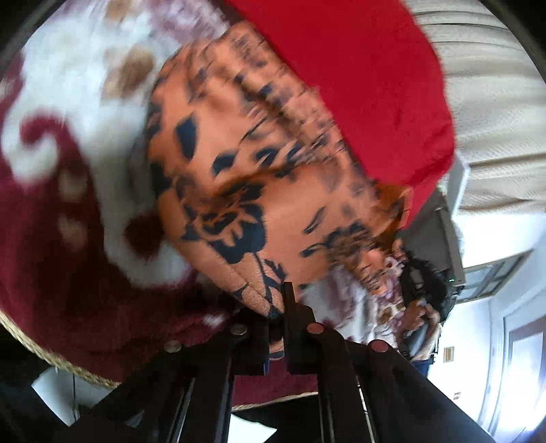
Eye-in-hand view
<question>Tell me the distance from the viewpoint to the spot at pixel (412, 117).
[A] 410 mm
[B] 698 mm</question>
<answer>[A]</answer>
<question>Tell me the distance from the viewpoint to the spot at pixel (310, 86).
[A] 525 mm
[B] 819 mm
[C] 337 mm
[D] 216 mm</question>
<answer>[C]</answer>
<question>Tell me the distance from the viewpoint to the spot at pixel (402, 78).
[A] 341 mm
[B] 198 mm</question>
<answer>[A]</answer>
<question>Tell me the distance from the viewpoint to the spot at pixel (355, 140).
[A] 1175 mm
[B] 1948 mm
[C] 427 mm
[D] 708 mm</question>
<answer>[C]</answer>
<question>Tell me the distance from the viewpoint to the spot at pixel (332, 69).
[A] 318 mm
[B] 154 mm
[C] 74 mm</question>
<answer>[A]</answer>
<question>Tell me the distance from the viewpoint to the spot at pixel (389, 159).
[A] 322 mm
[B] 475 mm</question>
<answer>[B]</answer>
